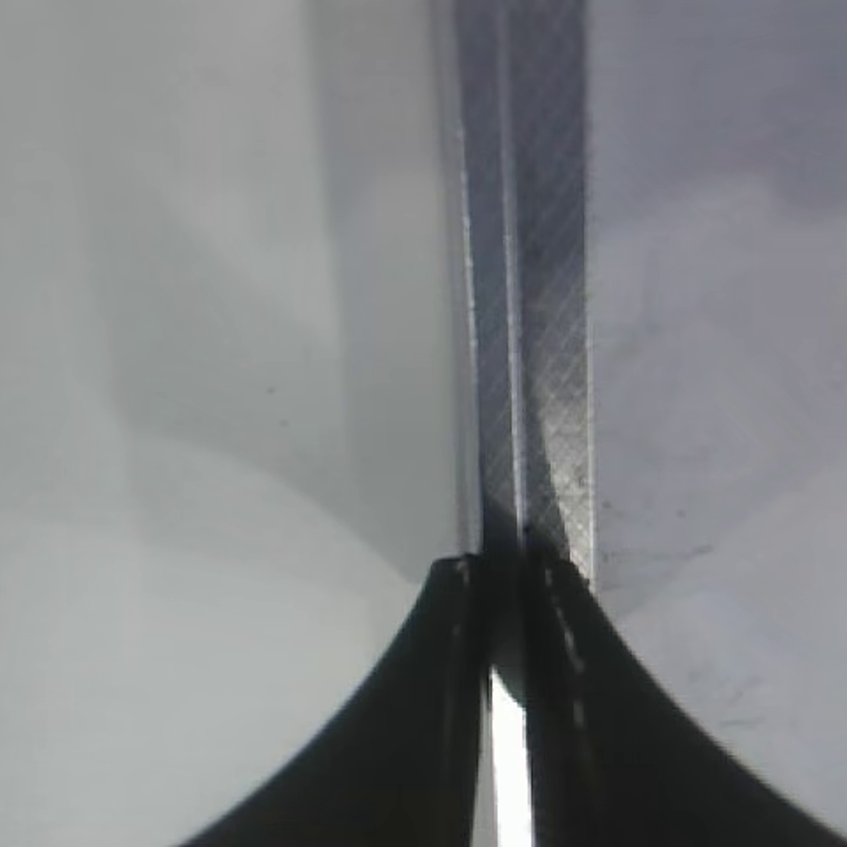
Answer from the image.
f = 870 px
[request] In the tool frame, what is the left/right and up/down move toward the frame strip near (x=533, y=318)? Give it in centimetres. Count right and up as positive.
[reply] (0.3, 4.4)
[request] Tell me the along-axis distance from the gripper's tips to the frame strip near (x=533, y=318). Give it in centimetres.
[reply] 1.2
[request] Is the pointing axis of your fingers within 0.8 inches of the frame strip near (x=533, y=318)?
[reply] No
